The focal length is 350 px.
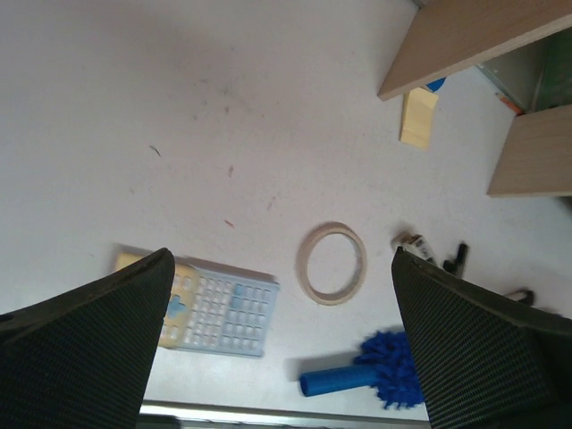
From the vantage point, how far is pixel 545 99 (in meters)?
0.567

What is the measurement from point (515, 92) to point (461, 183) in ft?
0.602

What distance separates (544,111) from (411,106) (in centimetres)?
24.3

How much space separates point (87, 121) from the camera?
0.306 m

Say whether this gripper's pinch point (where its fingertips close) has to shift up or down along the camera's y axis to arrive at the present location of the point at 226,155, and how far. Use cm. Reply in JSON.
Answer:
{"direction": "up", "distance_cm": 7.8}

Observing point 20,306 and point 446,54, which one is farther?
point 446,54

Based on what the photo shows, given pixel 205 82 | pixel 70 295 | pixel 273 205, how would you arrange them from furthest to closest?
1. pixel 273 205
2. pixel 205 82
3. pixel 70 295

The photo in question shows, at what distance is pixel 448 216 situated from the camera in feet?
1.656

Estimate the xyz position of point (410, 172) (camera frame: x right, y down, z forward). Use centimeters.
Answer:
(16.7, -5.5, 47.2)

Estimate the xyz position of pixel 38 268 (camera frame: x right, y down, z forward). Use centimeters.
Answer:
(-20.7, 4.6, 29.1)

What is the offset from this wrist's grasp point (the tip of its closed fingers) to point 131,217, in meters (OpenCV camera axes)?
(-0.141, -0.015, 0.173)

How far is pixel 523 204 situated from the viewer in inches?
23.03

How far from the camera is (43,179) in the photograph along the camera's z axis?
292 mm

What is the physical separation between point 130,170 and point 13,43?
0.132 metres

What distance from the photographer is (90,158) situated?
0.308 meters

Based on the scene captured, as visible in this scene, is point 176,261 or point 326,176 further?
point 326,176

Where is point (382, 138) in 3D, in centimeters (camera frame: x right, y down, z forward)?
(12.4, -9.7, 45.0)

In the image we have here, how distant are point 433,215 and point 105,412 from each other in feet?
1.560

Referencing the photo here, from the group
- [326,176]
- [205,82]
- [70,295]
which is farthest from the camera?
[326,176]

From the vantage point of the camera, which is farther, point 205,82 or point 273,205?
point 273,205

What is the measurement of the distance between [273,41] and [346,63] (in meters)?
0.097

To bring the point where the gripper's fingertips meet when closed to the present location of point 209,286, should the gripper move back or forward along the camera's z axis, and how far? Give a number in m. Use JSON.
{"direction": "forward", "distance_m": 0.190}

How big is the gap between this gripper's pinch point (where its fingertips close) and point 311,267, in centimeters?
26.3

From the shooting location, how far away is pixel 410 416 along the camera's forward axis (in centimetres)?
47.8

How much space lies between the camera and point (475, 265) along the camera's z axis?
20.96 inches

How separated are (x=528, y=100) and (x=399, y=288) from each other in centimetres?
59.0

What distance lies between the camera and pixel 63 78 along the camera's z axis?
29.8 cm
